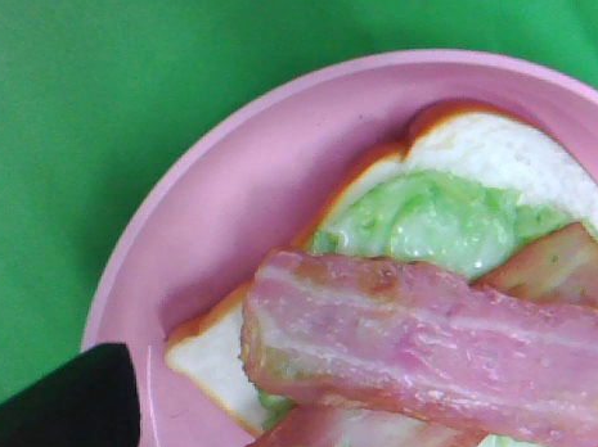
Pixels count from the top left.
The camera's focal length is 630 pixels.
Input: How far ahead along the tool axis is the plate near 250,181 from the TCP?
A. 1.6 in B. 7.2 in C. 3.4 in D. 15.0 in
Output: C
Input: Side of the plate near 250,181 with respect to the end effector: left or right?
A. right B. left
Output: B
